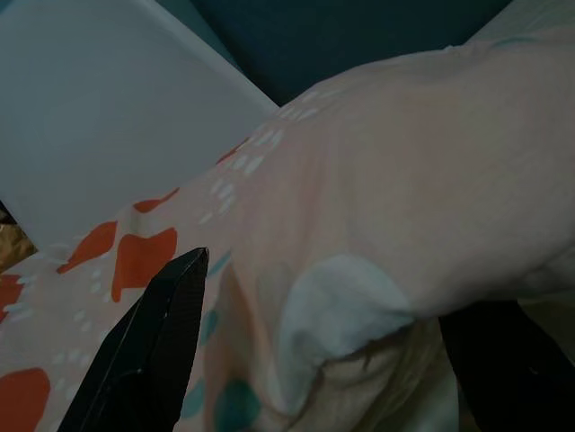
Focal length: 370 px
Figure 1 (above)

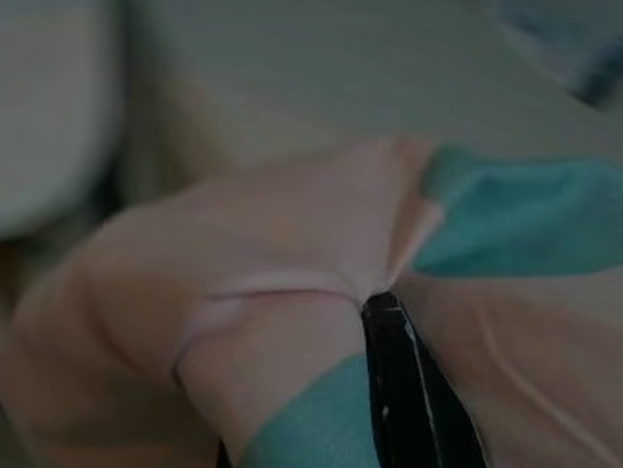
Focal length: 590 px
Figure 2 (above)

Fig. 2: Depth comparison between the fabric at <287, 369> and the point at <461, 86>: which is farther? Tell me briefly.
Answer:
The point at <461, 86>, by depth.
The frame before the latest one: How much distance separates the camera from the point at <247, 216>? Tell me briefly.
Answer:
Looks like 0.130 m.
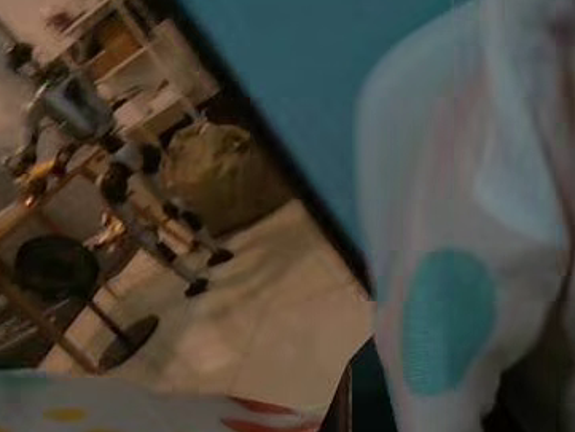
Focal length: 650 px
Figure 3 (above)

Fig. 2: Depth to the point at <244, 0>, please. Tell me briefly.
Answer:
Close to 0.837 m.
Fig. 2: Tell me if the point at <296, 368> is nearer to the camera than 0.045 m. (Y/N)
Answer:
N
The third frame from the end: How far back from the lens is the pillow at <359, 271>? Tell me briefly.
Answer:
I'd estimate 0.070 m.
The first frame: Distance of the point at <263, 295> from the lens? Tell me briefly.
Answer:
Depth: 0.110 m.
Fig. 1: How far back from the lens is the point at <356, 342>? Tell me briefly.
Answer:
Looks like 0.077 m.
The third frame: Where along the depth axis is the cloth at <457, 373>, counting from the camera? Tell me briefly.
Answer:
Roughly 0.063 m.
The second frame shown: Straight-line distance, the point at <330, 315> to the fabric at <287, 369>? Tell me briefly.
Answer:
0.012 m
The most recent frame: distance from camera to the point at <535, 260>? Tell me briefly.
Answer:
Its depth is about 0.062 m.
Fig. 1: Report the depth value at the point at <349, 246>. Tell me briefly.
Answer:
The point at <349, 246> sits about 0.078 m away.
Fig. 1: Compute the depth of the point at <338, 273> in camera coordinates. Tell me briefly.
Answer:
Looks like 0.073 m.
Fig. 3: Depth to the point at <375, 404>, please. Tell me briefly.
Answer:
I'd estimate 0.069 m.
